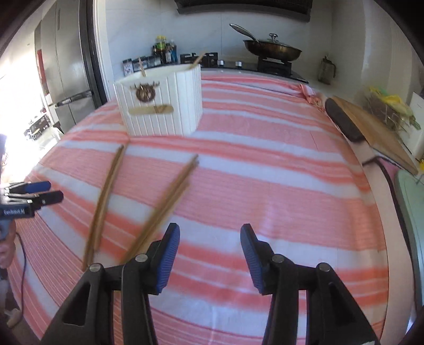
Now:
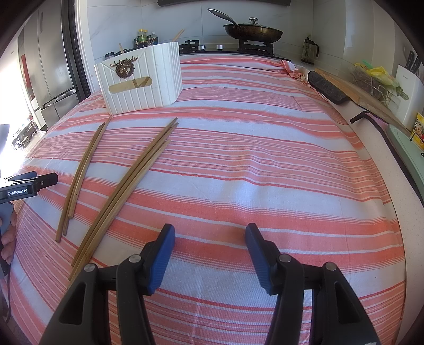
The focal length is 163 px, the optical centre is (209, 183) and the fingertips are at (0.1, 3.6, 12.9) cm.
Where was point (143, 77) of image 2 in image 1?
[165, 105]
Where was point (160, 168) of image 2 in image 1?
[183, 213]
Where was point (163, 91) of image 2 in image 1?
[184, 121]
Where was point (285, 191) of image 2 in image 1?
[292, 244]
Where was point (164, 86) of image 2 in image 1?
[185, 116]
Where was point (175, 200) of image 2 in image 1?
[198, 249]
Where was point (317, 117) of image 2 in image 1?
[331, 159]
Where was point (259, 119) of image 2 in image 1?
[277, 163]
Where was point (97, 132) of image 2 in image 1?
[115, 155]
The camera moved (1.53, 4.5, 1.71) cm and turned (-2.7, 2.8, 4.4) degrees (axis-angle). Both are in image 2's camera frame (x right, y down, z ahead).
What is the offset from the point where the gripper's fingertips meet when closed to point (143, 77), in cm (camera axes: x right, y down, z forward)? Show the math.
In image 1: (165, 105)
Lens distortion: too large to triangulate
Depth by eye ≈ 22.4 cm
Right of the camera ≈ -11.5 cm
Down from the camera ≈ -18.5 cm
From the fingertips = (right, down, depth) − fingertips = (-11.5, -18.5, 22.4) − (0.1, 3.6, 12.9) = (-11.6, -22.1, 9.5) cm
If I closed now, would that point be between the fingertips? no
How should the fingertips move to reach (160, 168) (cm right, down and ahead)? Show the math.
In image 1: (183, 213)
Lens distortion: small
Without the rotation = (183, 213) rotated by (2.7, -2.8, -4.4) degrees = (177, 208)
Disparity in y = 208 − 168 = 40 px
Pixels from centre = 208 − 183 = 25 px
Depth = (focal length × move down − pixels from centre × move ahead) / disparity = (163 × 4.5 − 25 × 1.71) / 40 = (733.5 − 42.75) / 40 = 690.75 / 40 = 17.3 cm
Right of the camera = (x − centre x) × depth / focal length = (160 − 209) × 17.3 / 163 = -5.2 cm
Down from the camera = (y − centre y) × depth / focal length = (168 − 183) × 17.3 / 163 = -1.6 cm
From the fingertips = (right, down, depth) − fingertips = (-5.2, -1.6, 17.3) − (0.1, 3.6, 12.9) = (-5.3, -5.2, 4.4) cm
If I closed now, would that point be between the fingertips? no
